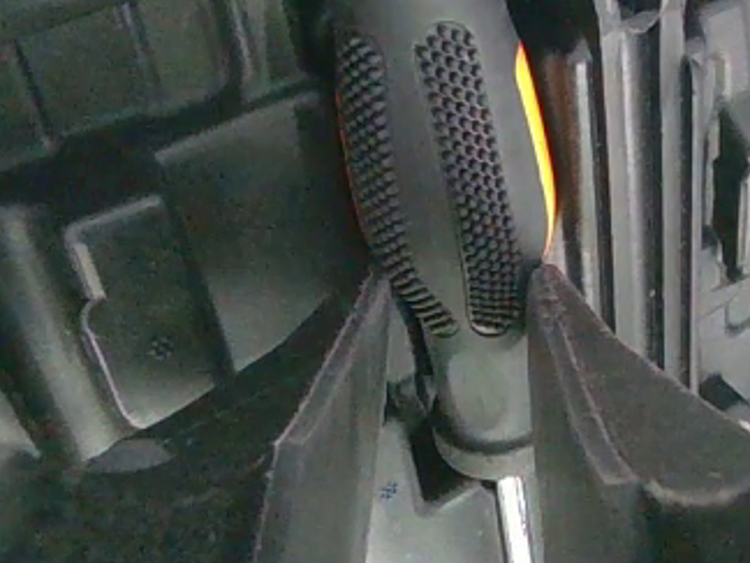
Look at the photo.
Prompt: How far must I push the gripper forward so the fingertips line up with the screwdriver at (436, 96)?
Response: 0.006 m.

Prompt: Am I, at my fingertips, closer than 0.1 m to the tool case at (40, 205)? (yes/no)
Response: Yes.

